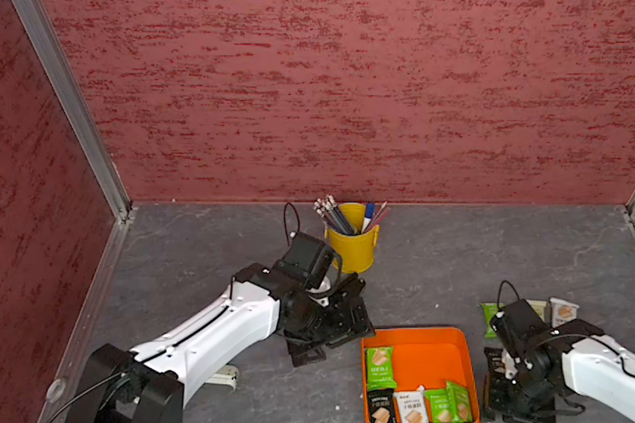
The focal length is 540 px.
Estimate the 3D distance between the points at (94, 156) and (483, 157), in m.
0.82
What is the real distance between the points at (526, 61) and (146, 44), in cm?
68.8
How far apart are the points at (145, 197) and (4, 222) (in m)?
0.41
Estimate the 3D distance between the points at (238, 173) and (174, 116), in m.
0.18
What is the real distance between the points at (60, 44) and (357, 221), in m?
0.62
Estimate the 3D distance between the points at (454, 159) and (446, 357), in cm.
43.7
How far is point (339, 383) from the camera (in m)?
0.96
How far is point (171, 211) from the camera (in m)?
1.23
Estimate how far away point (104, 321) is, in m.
1.05
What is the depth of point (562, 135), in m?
1.12
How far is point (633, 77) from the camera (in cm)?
101.8
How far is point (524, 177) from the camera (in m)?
1.21
